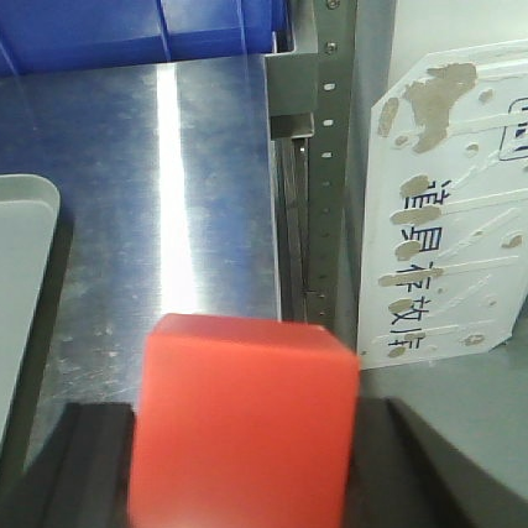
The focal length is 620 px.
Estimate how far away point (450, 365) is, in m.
1.156
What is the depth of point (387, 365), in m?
1.157
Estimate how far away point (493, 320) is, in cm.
109.1
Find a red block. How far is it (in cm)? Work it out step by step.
Pixel: (244, 429)
Edge pixels: (136, 425), (349, 448)
Apparent size = sqrt((349 - 136)**2 + (448 - 425)**2) = 214 px
True size ~ 3.1 cm
Depth = focal length * true size / apparent size = 620 * 3.1 / 214 = 9.0 cm
